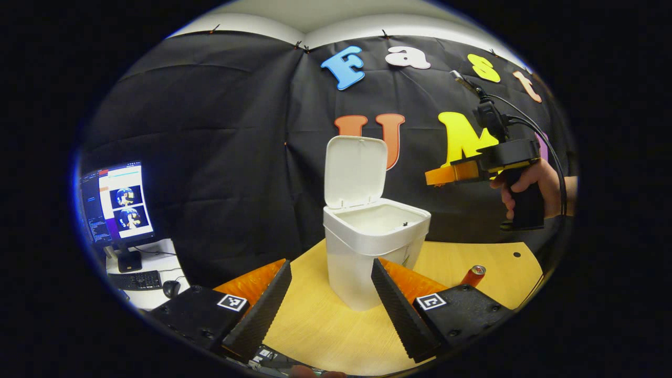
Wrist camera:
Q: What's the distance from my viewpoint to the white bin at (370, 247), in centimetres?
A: Roughly 26.3 cm.
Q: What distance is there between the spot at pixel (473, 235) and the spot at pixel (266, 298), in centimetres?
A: Roughly 84.4 cm.
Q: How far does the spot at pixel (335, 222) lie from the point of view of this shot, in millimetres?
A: Roughly 337 mm.
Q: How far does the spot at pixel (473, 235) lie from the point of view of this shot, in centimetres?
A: Roughly 55.7 cm.
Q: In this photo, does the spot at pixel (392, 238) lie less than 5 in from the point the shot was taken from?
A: No.
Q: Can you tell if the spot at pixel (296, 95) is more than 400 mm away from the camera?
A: Yes.
